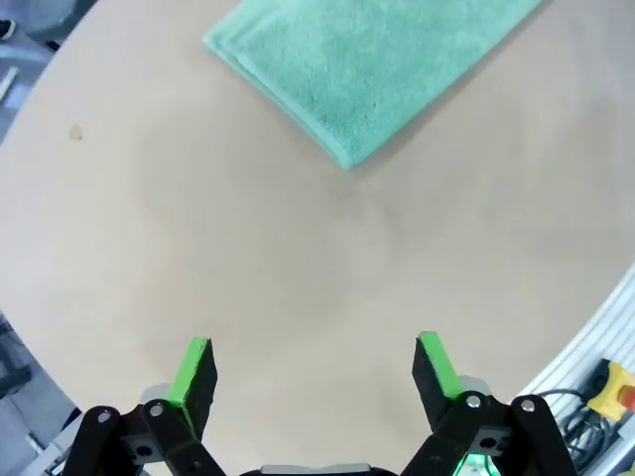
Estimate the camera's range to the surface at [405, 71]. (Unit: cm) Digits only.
26.3
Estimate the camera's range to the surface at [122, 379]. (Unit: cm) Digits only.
32.1
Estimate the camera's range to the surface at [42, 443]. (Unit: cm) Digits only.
133.1
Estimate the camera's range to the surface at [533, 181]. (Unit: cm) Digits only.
27.0
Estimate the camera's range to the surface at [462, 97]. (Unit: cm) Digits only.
26.3
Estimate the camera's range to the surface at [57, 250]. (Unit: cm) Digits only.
30.5
